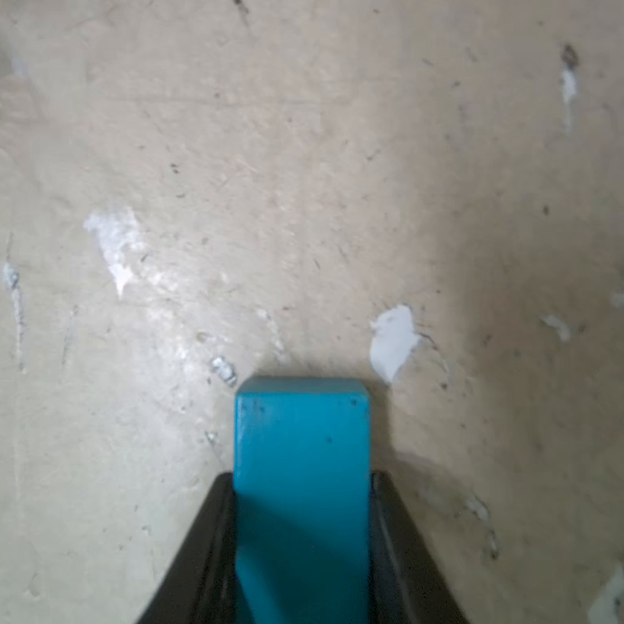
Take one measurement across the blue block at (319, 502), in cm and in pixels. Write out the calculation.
Physical size ≈ 2.7 cm
Edge pixels: (236, 502), (368, 503)
Size in the image = √((368 - 236)² + (503 - 502)²) = 132 px
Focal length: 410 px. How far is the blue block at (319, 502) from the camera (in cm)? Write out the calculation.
Depth = focal length · physical size / size in the image = 410 · 2.7 / 132 = 8.4 cm
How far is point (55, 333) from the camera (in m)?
0.107
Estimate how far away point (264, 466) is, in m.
0.085
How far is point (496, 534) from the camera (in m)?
0.099
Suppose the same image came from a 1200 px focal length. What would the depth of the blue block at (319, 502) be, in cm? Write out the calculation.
Depth = focal length · physical size / size in the image = 1200 · 2.7 / 132 = 24.5 cm
